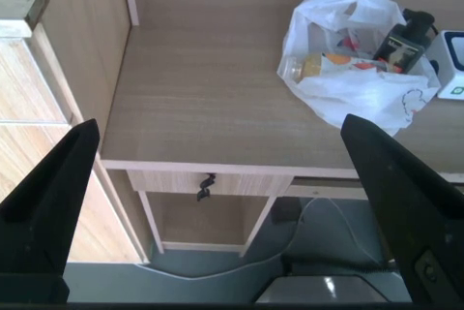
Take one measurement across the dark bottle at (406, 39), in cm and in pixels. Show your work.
Actual size ≈ 5.9 cm
Endpoints: (392, 30), (424, 51)
Apparent size = √((424 - 392)² + (51 - 30)²) = 38 px
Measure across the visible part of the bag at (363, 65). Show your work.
Actual size ≈ 26.8 cm
Endpoints: (298, 5), (415, 112)
Apparent size = √((415 - 298)² + (112 - 5)²) = 159 px
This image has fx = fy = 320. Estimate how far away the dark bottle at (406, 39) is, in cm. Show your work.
Depth = focal length · actual size / apparent size = 320 · 5.9 / 38 = 49.7 cm
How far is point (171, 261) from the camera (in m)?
1.091
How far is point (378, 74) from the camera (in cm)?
44.9
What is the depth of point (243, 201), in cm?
107.8
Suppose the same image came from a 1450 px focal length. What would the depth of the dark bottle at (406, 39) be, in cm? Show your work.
Depth = focal length · actual size / apparent size = 1450 · 5.9 / 38 = 225.1 cm
